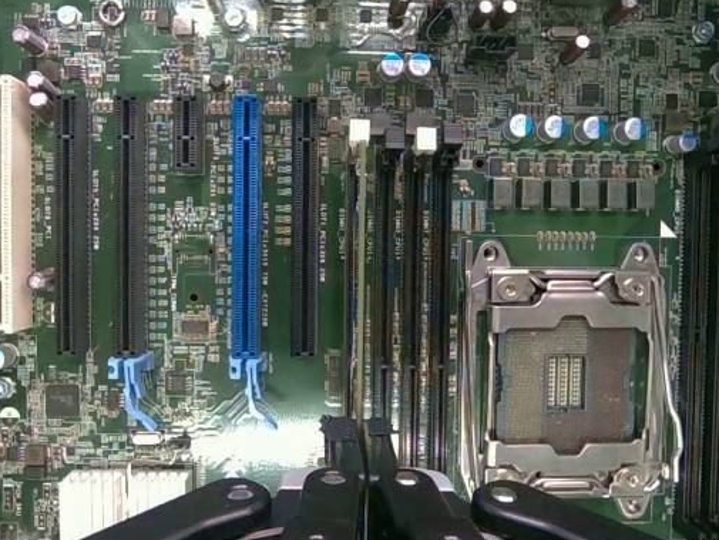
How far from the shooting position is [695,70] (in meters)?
0.210

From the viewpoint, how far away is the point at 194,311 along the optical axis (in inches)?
7.86

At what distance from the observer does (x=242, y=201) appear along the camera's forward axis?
0.194 meters

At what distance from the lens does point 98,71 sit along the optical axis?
0.193m

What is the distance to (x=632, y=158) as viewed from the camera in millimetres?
209

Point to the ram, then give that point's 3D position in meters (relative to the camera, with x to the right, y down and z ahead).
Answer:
[362,282], at (0.001, 0.004, 0.198)

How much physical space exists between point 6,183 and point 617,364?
22.4 centimetres

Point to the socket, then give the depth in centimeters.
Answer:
[570,368], 20.8 centimeters

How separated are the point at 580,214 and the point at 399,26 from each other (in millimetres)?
95

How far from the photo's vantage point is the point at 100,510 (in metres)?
0.191

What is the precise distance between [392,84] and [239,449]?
143 mm

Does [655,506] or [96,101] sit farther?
[655,506]

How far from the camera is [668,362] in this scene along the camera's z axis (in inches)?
8.35

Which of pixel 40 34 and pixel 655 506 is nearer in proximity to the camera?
pixel 40 34

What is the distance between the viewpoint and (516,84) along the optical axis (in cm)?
20.5

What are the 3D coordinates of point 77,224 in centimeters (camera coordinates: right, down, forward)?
(-9.9, -1.6, 19.2)

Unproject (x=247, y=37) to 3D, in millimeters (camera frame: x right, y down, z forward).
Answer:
(-40, -83, 197)

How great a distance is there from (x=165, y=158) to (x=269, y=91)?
0.044m
